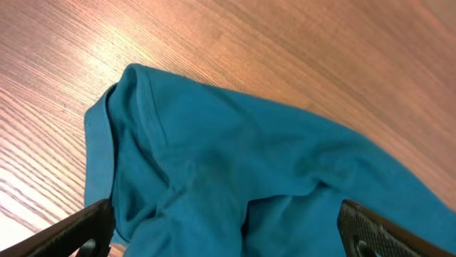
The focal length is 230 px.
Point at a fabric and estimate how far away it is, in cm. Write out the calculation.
Pixel: (268, 160)
Edge pixels: (86, 159), (397, 162)
Span in pixels = √((397 - 86)² + (162 - 159)²) = 311 px
Real span ≈ 43.5 cm
Depth = focal length · real span / span in pixels = 230 · 43.5 / 311 = 32.2 cm
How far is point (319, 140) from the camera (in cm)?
33.1
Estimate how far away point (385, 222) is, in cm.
7.2
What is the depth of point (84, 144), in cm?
27.6
